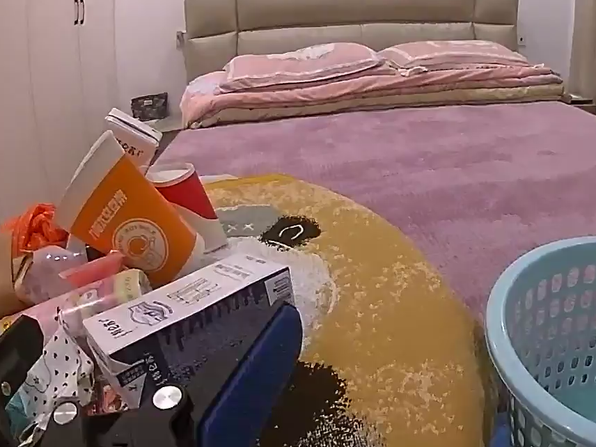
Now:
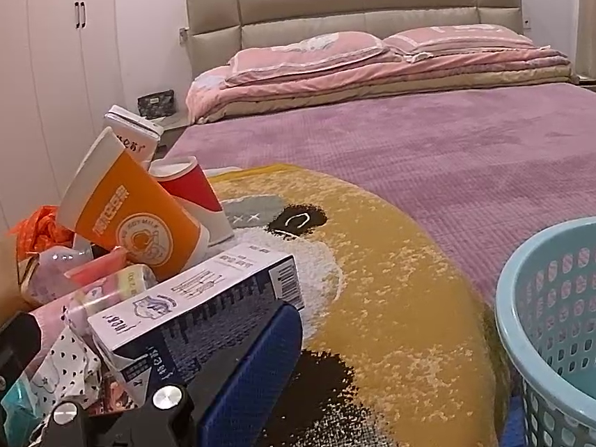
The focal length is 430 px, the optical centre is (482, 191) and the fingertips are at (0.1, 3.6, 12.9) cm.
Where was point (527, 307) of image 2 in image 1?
[516, 324]
